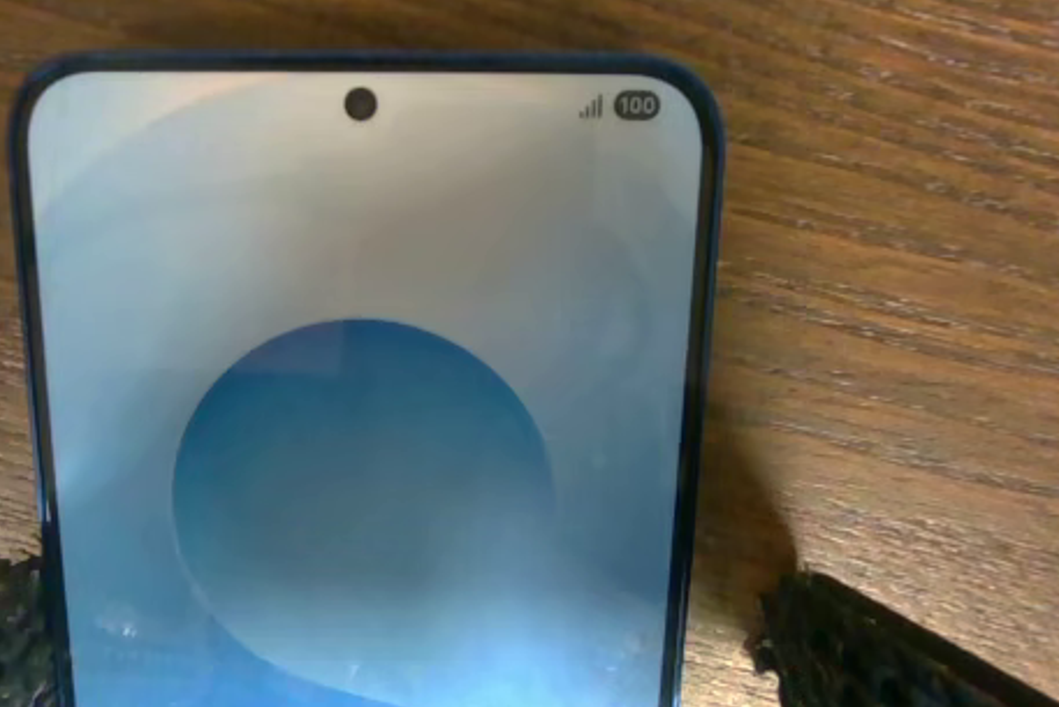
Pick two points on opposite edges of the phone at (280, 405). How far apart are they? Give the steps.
Real size ≈ 7.3 cm
Edges: (33, 405), (700, 405)
Size in the image = 700 - 33 = 667 px
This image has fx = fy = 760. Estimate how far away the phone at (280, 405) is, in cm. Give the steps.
Distance = focal length × real size / size in the image = 760 × 7.3 / 667 = 8.3 cm
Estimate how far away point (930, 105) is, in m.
0.085
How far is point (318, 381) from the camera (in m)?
0.081
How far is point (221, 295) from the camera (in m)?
0.079
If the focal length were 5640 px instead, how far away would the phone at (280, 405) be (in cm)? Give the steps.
Distance = focal length × real size / size in the image = 5640 × 7.3 / 667 = 61.7 cm
